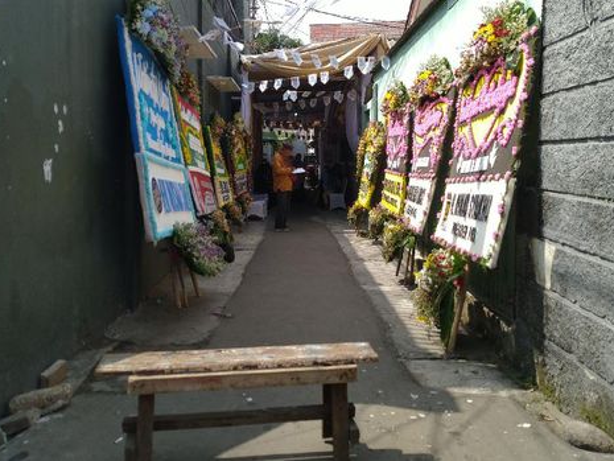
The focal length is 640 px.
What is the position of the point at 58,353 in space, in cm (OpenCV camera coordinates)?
(-180, 89, 463)

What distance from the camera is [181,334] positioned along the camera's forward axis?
5.85 meters

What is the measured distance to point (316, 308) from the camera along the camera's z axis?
6980mm

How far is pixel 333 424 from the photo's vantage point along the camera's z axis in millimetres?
3304

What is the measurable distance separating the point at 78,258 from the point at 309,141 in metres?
31.7

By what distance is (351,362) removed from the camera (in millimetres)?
3268

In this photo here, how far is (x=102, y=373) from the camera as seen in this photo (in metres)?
3.08

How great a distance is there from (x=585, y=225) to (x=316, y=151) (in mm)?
26265

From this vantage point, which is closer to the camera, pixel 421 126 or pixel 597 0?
pixel 597 0

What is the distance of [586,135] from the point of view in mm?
3709

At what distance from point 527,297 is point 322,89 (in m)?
16.6

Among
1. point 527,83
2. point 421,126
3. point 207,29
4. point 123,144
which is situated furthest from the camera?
point 207,29

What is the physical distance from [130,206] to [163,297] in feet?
4.22

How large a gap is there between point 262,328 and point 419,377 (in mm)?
1924

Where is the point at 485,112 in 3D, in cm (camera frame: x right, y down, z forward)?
(146, -96, 521)

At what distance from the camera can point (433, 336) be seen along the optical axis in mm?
5802

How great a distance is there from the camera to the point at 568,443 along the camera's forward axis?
11.6 feet

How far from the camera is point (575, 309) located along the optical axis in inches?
152

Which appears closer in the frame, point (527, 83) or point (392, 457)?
point (392, 457)

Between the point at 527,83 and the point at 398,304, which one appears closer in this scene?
the point at 527,83

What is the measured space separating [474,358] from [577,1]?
9.02 feet

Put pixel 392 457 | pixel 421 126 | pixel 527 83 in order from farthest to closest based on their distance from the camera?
1. pixel 421 126
2. pixel 527 83
3. pixel 392 457

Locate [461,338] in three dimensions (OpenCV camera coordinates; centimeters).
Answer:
(137, 96, 564)
